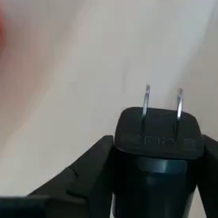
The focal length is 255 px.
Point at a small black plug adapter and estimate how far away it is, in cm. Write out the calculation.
Pixel: (156, 184)
Edge pixels: (114, 151), (196, 170)
Span in the image = sqrt((196 - 114)^2 + (170 - 151)^2) = 84 px
True span: about 2.8 cm
Depth = focal length * true span / span in the image = 255 * 2.8 / 84 = 8.5 cm
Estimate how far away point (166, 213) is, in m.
0.089
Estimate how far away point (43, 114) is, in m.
0.200
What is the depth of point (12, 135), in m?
0.202
